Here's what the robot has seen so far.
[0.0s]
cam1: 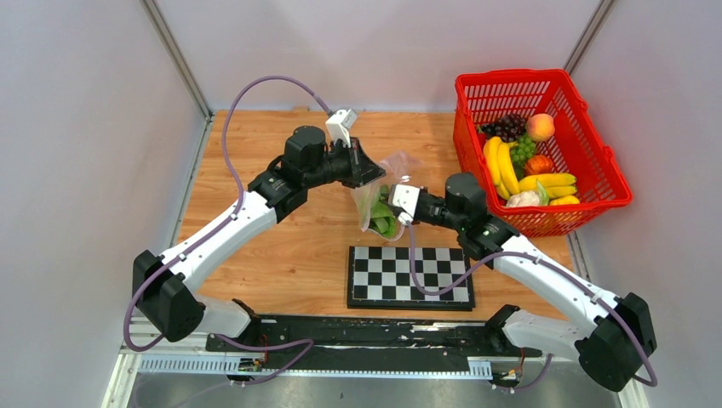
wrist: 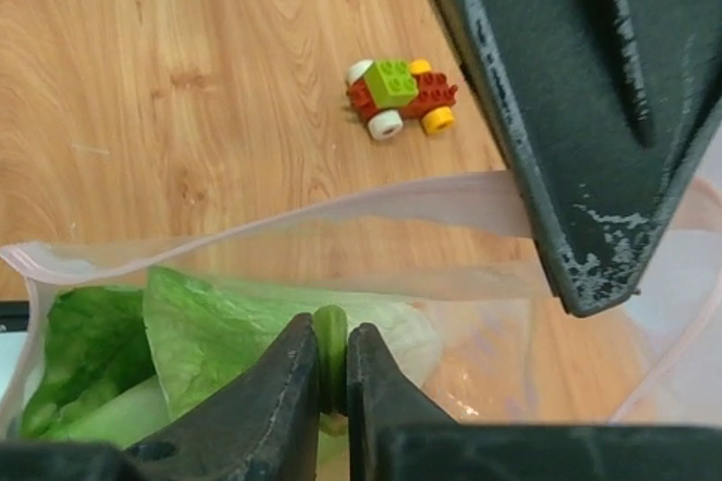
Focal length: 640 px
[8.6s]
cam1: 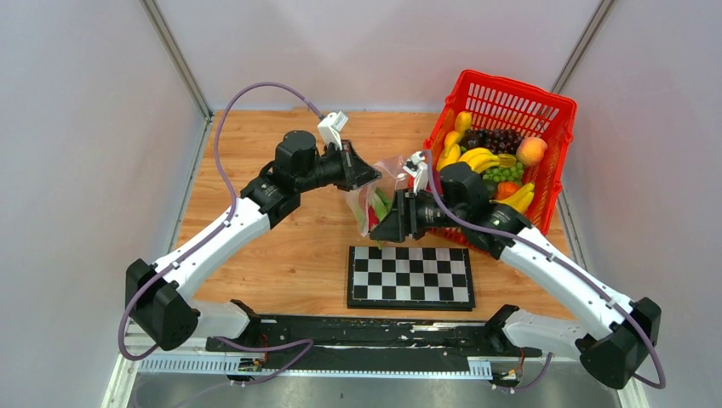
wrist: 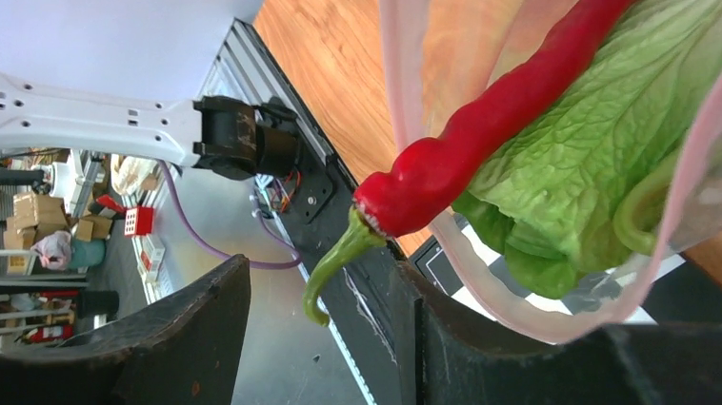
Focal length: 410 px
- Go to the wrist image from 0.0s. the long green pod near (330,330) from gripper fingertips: 0.3in
